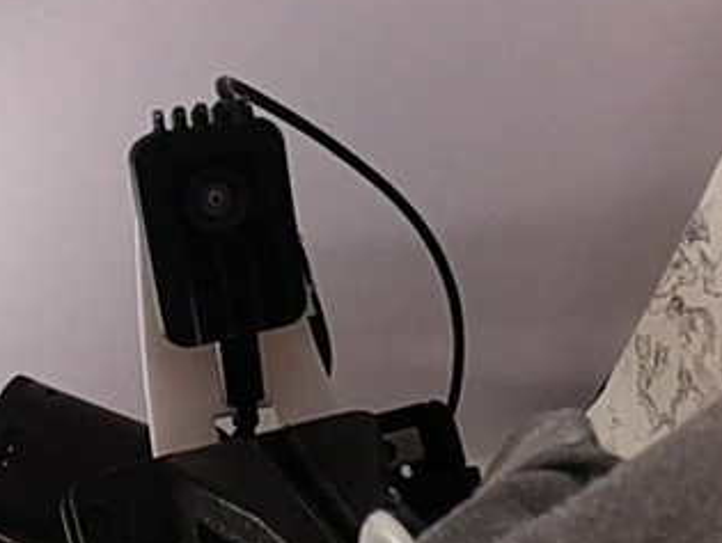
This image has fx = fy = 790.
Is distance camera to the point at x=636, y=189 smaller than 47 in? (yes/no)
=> Yes
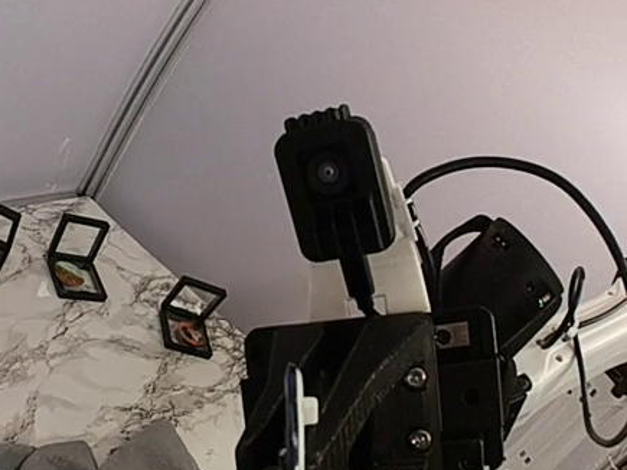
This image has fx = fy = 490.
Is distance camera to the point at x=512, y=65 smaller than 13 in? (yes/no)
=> No
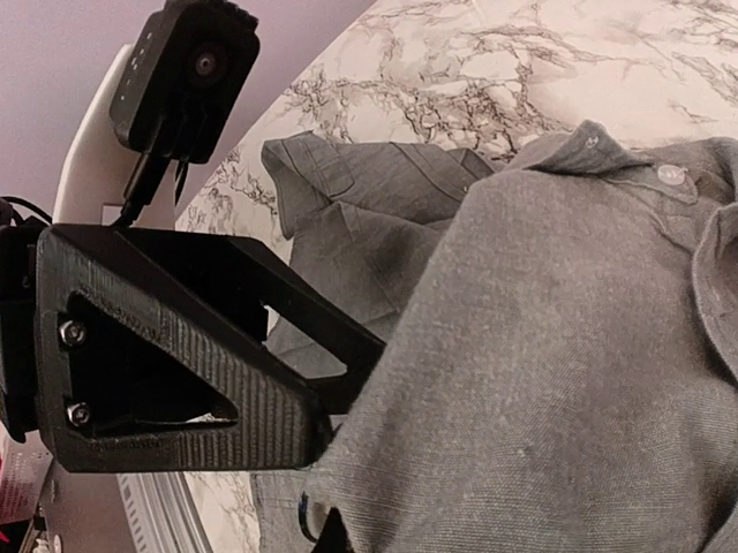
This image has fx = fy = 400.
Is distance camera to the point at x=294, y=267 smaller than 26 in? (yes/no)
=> Yes
